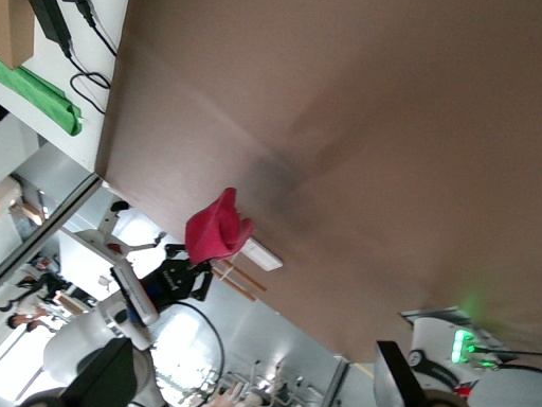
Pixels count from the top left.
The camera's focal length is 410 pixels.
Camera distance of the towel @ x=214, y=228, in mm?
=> About 729 mm
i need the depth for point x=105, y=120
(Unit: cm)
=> About 110.2 cm
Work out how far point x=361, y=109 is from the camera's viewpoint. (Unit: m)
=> About 0.649 m
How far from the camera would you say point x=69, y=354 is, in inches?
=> About 28.6 in
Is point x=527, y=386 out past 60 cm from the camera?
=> Yes
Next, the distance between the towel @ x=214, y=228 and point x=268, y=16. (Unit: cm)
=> About 35.8 cm
